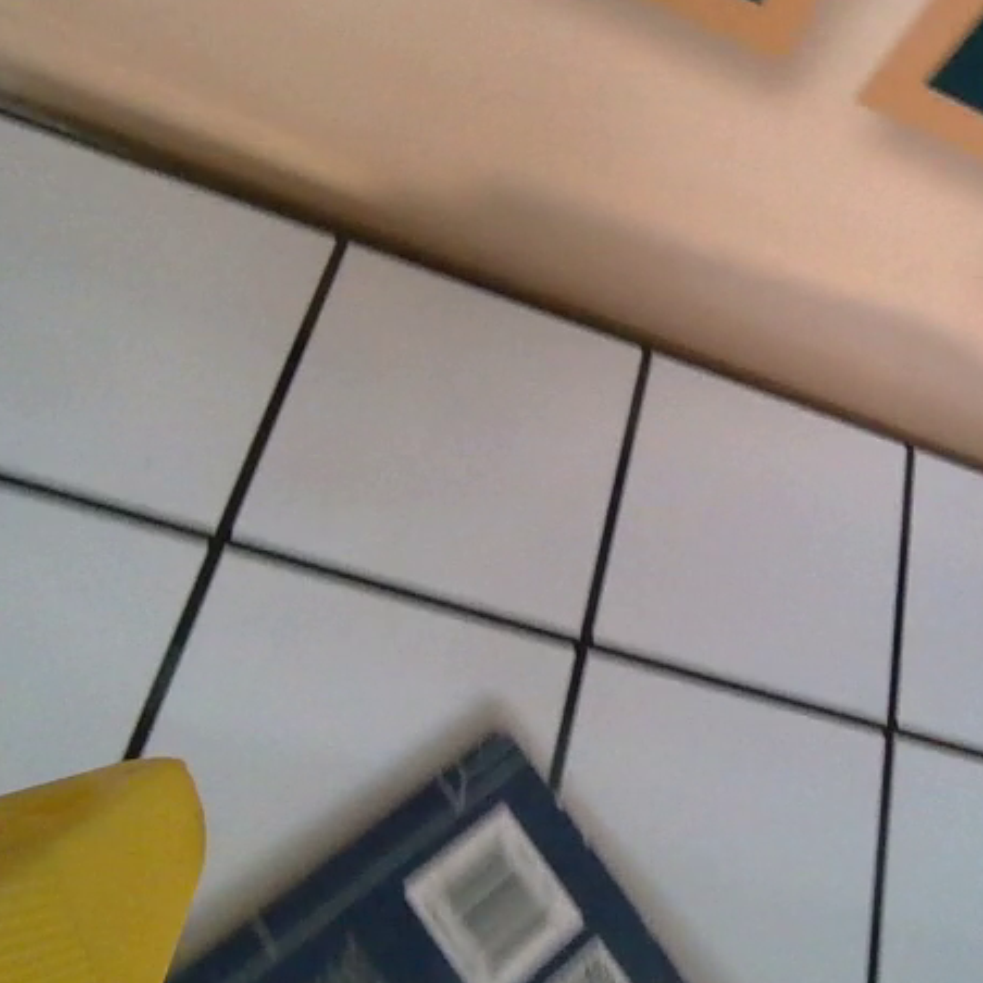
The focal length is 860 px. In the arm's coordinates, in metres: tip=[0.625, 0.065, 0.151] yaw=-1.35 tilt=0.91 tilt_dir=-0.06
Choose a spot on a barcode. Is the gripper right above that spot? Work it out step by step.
Barcode: at (492, 903)
Where the gripper would land: (438, 832)
Offset right in the picture ≈ 0.015 m
Offset up in the picture ≈ -0.016 m
Picture right, in the arm's axes = (cos(yaw), sin(yaw)) = (cos(-1.35), sin(-1.35)) = (0.219, -0.976)
Picture up, in the arm's axes = (-sin(yaw), cos(yaw)) = (0.976, 0.219)
Move = offset right × picture right + offset up × picture up = 0.015 × (0.219, -0.976) + (-0.016) × (0.976, 0.219) = (-0.012, -0.018) m
New position = tip + move = (0.625, 0.065) + (-0.012, -0.018) = (0.613, 0.047) m
Distance to move = √((-0.012)² + (-0.018)²) = 0.022 m
Lined up (within 0.02 m)? 0.022 ≥ 0.02, so no
